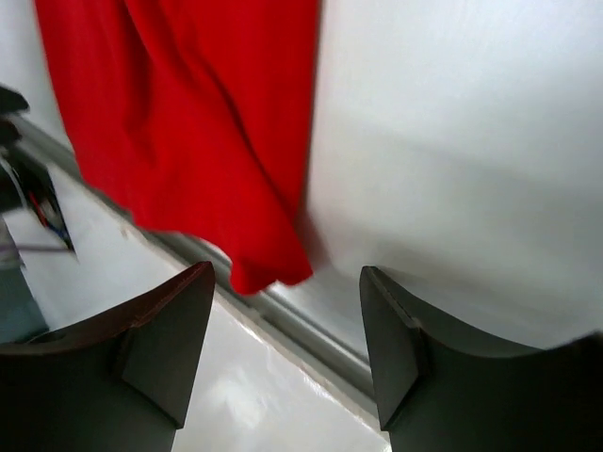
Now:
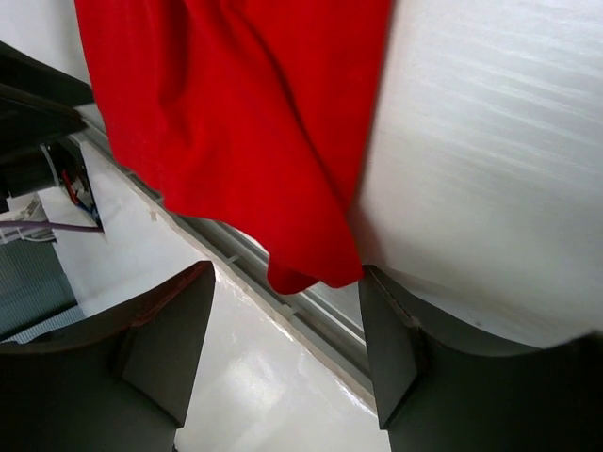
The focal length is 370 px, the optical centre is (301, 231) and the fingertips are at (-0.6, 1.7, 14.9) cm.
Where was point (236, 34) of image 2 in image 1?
[194, 71]
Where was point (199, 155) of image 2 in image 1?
[164, 175]
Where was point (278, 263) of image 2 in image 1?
[239, 267]
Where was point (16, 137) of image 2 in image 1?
out of view
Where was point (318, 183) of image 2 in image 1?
[270, 195]
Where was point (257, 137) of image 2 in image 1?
[216, 158]
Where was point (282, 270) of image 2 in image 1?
[243, 274]
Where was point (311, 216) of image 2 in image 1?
[266, 224]
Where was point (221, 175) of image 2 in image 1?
[186, 192]
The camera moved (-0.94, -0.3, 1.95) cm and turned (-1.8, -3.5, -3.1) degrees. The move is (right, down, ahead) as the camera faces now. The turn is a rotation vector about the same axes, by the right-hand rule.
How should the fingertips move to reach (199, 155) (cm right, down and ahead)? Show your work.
In image 1: (164, 175)
Lens distortion: small
With the camera's turn undone = (164, 175) rotated by (1.8, 3.5, 3.1) degrees = (192, 158)
Parallax in x = 192 - 199 = -7 px, too small to triangulate
Depth ~ 17.9 cm
Right of the camera = (x - centre x) * depth / focal length = (199 - 301) * 17.9 / 370 = -4.9 cm
Down from the camera = (y - centre y) * depth / focal length = (155 - 231) * 17.9 / 370 = -3.7 cm
Offset = (right, down, depth) - fingertips = (-4.9, -3.7, 17.9) - (-0.6, 1.7, 14.9) = (-4.3, -5.4, 3.0) cm
If I closed now, would that point be between the fingertips? no
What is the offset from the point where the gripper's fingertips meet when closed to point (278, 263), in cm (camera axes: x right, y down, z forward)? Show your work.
In image 1: (239, 267)
Lens distortion: small
With the camera's turn undone = (239, 267) rotated by (1.8, 3.5, 3.1) degrees = (261, 252)
Parallax in x = 261 - 278 = -17 px
Pixels from centre = 261 - 301 = -40 px
Depth = (focal length * move right - pixels from centre * move ahead) / parallax = (370 * (-0.94) - (-40) * 1.95) / (-17) = (-347.8 - (-78)) / (-17) = -269.8 / (-17) = 15.9 cm
Right of the camera = (x - centre x) * depth / focal length = (278 - 301) * 15.9 / 370 = -1.0 cm
Down from the camera = (y - centre y) * depth / focal length = (263 - 231) * 15.9 / 370 = 1.4 cm
Offset = (right, down, depth) - fingertips = (-1.0, 1.4, 15.9) - (-0.6, 1.7, 14.9) = (-0.4, -0.3, 1.0) cm
If I closed now, would that point be between the fingertips? maybe
